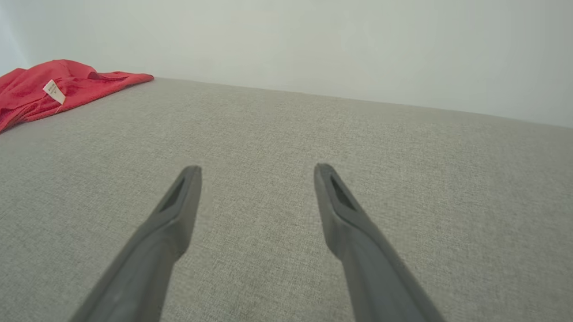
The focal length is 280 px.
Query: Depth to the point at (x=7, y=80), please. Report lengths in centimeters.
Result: Around 40.9 cm.
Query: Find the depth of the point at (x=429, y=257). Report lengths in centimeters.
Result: Around 18.2 cm.
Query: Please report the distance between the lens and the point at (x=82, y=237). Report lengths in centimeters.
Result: Around 21.1 cm.
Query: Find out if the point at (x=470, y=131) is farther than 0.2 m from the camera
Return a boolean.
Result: True
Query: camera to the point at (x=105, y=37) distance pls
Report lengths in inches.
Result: Around 28.0 in.
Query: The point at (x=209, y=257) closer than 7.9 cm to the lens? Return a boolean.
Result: False
